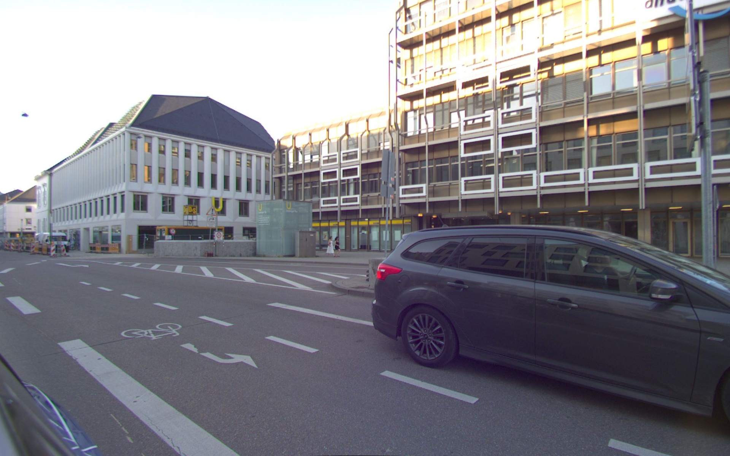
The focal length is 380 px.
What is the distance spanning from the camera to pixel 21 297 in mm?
9159

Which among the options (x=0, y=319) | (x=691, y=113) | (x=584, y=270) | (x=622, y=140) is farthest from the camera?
(x=622, y=140)

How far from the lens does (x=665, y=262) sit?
2.83 metres

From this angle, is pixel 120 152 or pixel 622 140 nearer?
pixel 622 140

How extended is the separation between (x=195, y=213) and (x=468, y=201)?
93.3ft

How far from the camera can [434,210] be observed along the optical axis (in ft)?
92.4

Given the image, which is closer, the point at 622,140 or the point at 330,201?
the point at 622,140

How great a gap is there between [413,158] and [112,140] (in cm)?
3566

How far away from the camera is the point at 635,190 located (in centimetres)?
2078

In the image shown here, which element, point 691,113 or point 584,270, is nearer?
point 584,270

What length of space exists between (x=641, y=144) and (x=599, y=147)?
2294 mm

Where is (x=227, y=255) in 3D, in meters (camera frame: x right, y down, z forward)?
(-9.77, 2.10, 28.00)

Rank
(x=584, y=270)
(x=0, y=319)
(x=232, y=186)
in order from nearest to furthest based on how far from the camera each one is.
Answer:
1. (x=584, y=270)
2. (x=0, y=319)
3. (x=232, y=186)

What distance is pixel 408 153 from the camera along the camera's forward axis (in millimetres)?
29643

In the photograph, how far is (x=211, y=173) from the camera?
47.8 metres

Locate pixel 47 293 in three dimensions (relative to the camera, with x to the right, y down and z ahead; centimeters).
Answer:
(-796, 167, 969)

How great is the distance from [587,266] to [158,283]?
36.6ft

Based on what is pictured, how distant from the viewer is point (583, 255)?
4.20m

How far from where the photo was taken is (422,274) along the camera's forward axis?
404 centimetres

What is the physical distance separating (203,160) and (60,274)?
34.5m

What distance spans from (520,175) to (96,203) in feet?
166

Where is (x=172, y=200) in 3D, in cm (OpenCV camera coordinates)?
(-2171, -295, 4417)

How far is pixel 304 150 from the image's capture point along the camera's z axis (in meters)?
40.2
